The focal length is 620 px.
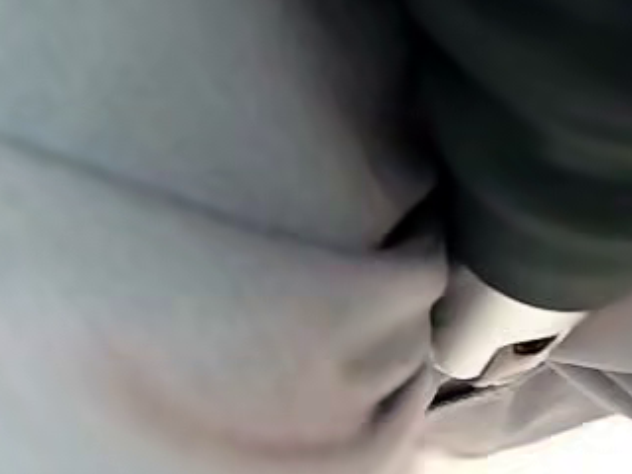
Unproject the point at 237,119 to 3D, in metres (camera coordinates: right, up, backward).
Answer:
(-0.009, 0.014, -0.072)

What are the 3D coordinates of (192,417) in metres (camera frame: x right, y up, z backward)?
(-0.016, -0.023, -0.082)

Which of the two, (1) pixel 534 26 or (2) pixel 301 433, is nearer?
(1) pixel 534 26

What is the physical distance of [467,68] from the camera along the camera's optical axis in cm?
6.8

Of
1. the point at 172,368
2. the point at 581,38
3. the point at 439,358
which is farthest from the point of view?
the point at 439,358

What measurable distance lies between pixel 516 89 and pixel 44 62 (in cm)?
5.1

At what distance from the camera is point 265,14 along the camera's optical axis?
0.066 metres

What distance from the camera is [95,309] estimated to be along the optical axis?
0.250 ft

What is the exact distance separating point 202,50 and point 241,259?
0.083ft

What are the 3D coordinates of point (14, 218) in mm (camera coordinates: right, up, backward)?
(-34, 2, -73)

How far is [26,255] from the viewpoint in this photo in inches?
2.91

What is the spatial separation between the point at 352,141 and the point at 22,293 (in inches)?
1.65

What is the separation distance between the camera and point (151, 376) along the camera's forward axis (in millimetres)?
79

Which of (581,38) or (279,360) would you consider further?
(279,360)

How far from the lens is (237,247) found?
0.257 feet

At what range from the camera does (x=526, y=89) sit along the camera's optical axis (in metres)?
0.065

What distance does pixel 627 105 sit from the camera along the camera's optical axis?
0.206ft

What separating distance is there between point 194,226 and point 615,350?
0.081 metres

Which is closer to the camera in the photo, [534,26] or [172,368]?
[534,26]

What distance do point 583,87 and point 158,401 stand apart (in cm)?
6.2

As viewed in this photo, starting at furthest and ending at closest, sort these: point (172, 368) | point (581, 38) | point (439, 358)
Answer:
point (439, 358), point (172, 368), point (581, 38)

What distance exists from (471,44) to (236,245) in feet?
0.121

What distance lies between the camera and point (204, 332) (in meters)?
0.079
